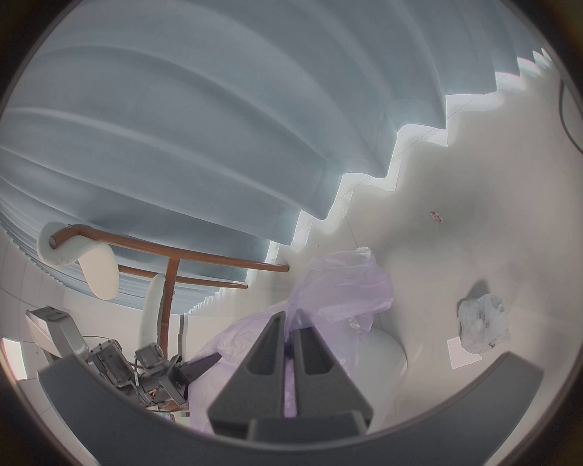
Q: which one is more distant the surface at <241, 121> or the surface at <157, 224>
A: surface at <157, 224>
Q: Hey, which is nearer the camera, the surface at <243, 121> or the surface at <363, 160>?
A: surface at <243, 121>
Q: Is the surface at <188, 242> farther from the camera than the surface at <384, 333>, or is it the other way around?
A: surface at <188, 242>
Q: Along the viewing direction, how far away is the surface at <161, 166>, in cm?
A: 30.7
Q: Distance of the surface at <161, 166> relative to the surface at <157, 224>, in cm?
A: 23.7
